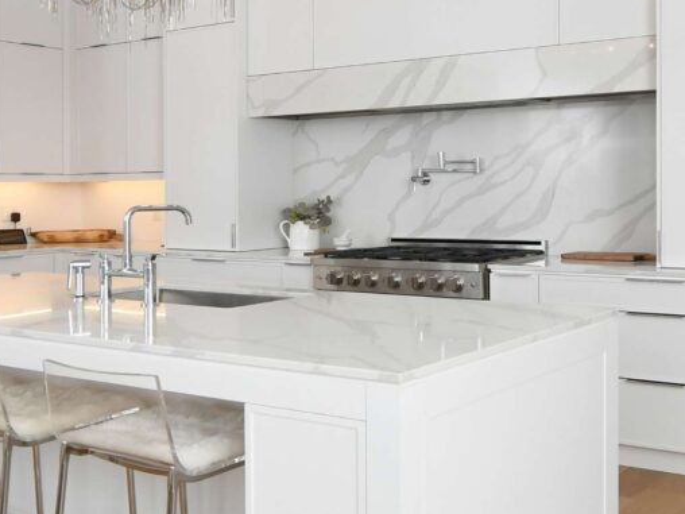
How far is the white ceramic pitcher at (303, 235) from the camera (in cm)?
575.0
